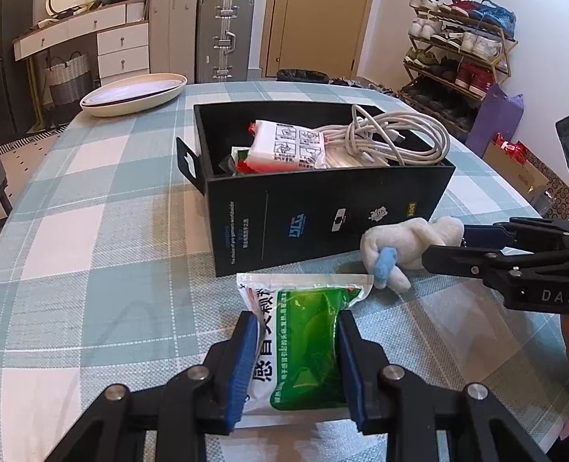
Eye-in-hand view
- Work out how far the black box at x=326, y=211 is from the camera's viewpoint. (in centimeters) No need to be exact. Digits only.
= 17
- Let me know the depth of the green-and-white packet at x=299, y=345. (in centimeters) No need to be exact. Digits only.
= 11
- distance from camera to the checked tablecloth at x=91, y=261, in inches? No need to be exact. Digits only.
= 7
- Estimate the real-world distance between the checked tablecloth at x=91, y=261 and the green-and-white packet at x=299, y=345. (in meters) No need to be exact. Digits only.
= 0.16
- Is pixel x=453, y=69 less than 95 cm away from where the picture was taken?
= no
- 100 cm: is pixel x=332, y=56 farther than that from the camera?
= yes
